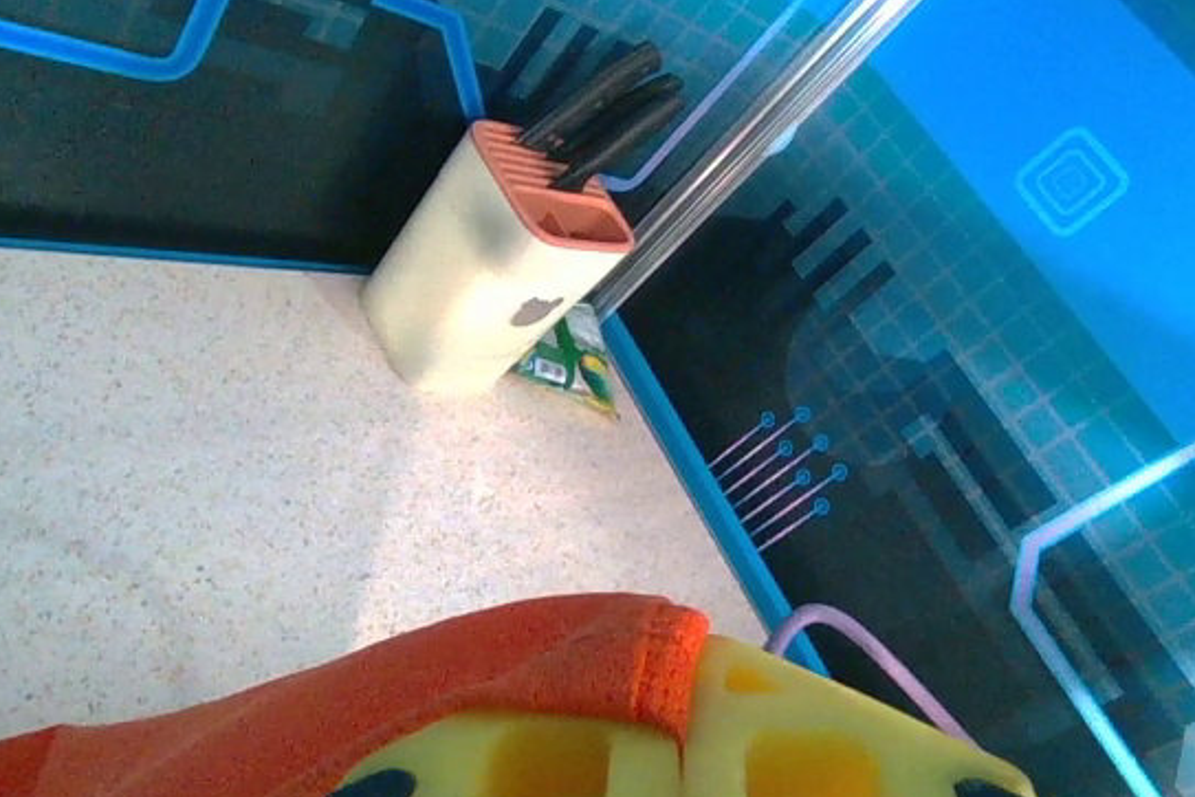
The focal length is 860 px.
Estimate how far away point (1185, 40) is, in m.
0.695
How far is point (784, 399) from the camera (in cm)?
92.8
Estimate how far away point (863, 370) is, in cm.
87.2
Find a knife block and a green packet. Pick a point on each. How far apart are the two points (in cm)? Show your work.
Knife block: pixel (496, 254), depth ≈ 65.1 cm
Green packet: pixel (568, 359), depth ≈ 87.4 cm
Gap across the image ≈ 8.3 cm
Depth gap = 87.4 − 65.1 = 22.3 cm
Total distance = √(gap across the image² + depth gap²) = √(8.3² + 22.3²) = 23.8 cm
